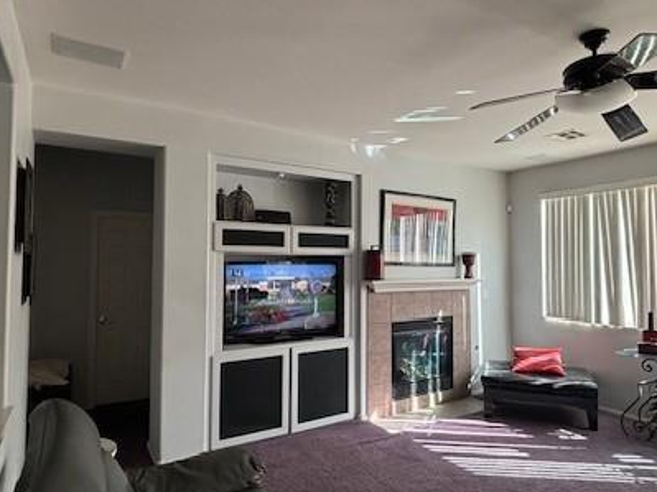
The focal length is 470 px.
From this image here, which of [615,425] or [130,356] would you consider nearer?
[615,425]

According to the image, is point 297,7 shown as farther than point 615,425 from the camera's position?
No

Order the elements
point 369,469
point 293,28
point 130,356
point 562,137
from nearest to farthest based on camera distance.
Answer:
point 293,28 → point 369,469 → point 562,137 → point 130,356

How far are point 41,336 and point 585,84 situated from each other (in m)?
4.75

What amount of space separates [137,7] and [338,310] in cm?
289

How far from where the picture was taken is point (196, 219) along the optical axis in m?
3.51

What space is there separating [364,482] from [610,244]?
336 centimetres

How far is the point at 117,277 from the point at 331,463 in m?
2.85

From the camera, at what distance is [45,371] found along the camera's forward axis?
13.1ft

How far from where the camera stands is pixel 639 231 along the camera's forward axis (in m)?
4.30

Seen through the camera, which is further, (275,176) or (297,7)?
(275,176)

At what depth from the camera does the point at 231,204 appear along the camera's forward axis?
3806mm

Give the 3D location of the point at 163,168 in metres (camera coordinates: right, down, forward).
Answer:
(-1.18, -0.55, 3.42)

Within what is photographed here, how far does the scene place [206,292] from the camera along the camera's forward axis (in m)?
3.53

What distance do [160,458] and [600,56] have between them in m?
3.58

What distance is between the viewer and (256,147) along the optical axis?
12.4 feet

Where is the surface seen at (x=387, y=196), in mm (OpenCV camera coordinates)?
(590, -483, 4581)

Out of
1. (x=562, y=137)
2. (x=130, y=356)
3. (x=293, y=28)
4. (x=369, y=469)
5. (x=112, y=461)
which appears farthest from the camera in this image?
(x=130, y=356)

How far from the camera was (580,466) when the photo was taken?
10.6ft

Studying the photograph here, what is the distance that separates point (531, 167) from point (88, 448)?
16.8 ft

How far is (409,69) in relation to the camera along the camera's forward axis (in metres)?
2.66

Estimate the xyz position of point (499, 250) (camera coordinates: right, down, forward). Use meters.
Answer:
(2.06, 0.06, 5.51)

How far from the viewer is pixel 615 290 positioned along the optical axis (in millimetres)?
4480
